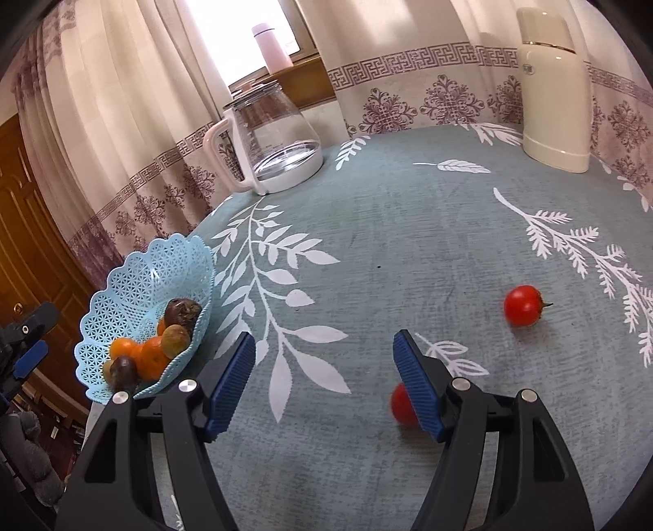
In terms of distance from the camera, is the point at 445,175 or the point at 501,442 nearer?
the point at 501,442

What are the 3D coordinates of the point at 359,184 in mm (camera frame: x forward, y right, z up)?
(324, 48, 115)

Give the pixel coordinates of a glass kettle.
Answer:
(274, 139)

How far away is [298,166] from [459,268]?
0.325 m

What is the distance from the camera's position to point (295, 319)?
0.200 metres

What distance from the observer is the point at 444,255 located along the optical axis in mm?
192

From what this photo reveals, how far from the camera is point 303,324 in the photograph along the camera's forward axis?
0.194 metres

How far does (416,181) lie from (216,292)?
0.273 meters

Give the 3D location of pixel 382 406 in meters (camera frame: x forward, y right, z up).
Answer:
(0.129, 0.034, -0.080)

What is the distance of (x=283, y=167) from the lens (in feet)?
1.362

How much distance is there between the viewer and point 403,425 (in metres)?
0.116

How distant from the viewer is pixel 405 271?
0.645 feet

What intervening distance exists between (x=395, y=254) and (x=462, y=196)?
112mm

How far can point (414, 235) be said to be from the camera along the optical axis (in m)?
0.221

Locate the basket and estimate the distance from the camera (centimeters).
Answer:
[135, 282], 27.1 centimeters

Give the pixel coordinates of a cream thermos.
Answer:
(557, 90)

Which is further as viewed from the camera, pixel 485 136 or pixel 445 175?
pixel 485 136

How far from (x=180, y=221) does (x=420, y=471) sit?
93.4cm

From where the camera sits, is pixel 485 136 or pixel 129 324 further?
pixel 485 136

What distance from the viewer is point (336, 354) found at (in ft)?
0.543
